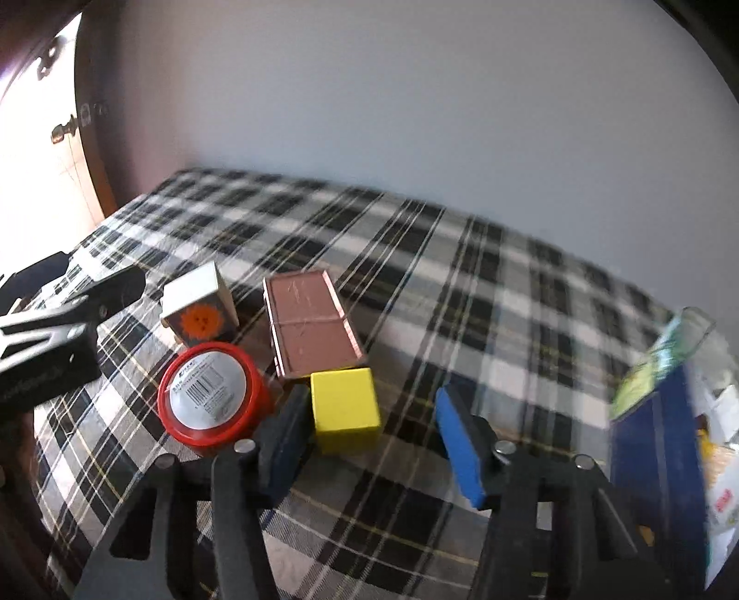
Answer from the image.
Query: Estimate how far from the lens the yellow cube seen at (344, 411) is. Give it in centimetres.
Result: 10.2 cm
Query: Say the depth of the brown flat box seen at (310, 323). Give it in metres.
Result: 0.144 m
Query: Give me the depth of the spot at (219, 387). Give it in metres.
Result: 0.109 m
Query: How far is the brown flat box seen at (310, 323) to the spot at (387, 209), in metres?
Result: 0.179 m
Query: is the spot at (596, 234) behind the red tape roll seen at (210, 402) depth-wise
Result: yep
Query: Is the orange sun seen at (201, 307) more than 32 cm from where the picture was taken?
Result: nope
